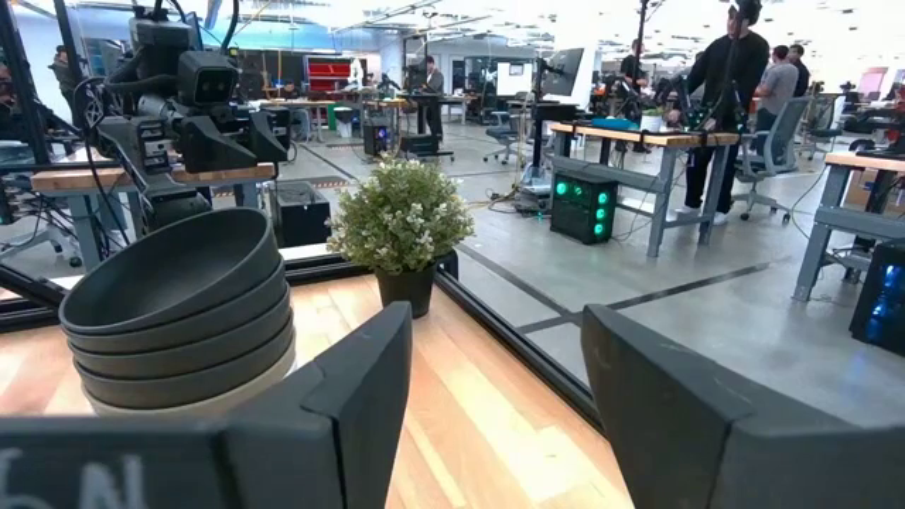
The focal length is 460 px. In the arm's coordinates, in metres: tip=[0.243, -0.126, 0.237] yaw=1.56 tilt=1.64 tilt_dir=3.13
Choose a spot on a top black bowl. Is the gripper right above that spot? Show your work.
Top black bowl: pixel (202, 260)
Spot straight below the gripper: below the image
Error right in the image: about -0.228 m
Error up in the image: about 0.281 m
Image right, in the arm's axes = (cos(yaw), sin(yaw)) = (cos(1.56), sin(1.56)) = (0.011, 1.000)
Image up, in the arm's axes = (-sin(yaw), cos(yaw)) = (-1.000, 0.011)
Move = error right * image right + error up * image up = -0.228 * (0.011, 1.000) + 0.281 * (-1.000, 0.011) = (-0.284, -0.225) m
Target = tip + move = (0.243, -0.126) + (-0.284, -0.225) = (-0.041, -0.351) m
Distance to move = sqrt((-0.284)^2 + (-0.225)^2) = 0.362 m
Lined up (within 0.02 m)? 0.362 >= 0.02, so no
